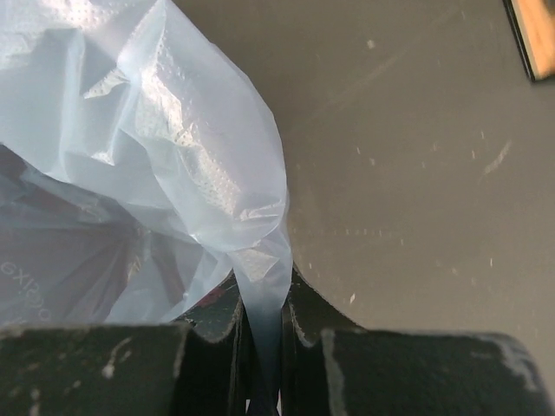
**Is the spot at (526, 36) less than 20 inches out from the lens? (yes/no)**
yes

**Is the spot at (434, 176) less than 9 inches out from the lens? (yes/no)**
no

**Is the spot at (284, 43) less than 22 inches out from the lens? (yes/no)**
yes

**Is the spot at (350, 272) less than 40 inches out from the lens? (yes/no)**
yes

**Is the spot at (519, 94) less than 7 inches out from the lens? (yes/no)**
no

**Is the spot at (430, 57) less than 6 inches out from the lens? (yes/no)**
no

